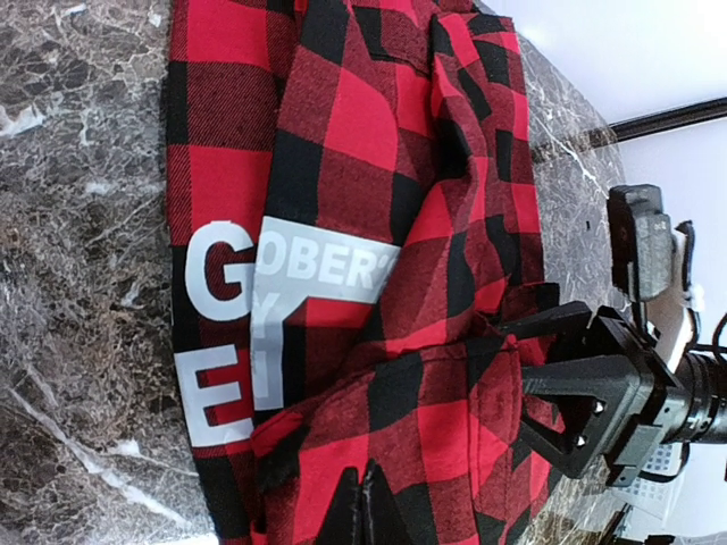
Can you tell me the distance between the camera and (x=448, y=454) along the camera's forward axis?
16.3 cm

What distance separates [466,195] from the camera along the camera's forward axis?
17.4cm

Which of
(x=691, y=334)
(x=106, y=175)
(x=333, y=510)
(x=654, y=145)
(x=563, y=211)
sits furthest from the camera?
(x=654, y=145)

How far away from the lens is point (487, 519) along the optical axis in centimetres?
17.3

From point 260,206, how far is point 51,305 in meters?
0.085

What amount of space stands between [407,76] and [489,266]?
0.392 ft

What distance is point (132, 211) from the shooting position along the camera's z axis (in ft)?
0.407

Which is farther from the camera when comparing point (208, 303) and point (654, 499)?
point (654, 499)

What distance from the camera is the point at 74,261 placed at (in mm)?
110

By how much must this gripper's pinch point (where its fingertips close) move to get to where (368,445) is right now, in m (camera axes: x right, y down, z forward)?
(0.004, 0.015, 0.054)

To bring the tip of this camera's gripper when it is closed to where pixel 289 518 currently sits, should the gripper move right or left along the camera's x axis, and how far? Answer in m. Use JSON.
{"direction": "left", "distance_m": 0.026}

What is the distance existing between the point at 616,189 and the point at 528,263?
115 millimetres

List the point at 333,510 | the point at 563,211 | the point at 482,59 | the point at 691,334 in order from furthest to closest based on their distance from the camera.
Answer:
the point at 563,211
the point at 482,59
the point at 691,334
the point at 333,510

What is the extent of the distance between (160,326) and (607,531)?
2.382 ft

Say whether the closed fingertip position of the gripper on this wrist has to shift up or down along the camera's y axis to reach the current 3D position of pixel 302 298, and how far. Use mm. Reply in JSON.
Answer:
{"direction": "up", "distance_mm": 45}

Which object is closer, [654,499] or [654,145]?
[654,499]

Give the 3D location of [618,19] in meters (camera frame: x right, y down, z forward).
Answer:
(0.335, -0.321, 0.338)

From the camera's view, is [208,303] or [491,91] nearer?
[208,303]

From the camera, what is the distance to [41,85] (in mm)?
101

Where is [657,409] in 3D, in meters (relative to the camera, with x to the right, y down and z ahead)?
(0.139, 0.062, 0.134)

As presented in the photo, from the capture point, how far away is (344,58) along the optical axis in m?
0.148

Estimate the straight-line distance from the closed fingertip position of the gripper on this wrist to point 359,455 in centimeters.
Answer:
5.4

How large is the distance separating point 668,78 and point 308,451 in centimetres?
73.1

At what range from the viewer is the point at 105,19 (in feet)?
0.377

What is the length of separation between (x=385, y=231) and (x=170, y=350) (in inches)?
3.99

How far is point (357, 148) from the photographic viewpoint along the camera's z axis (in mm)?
160

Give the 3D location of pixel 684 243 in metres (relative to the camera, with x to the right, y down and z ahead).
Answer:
(0.153, -0.014, 0.134)
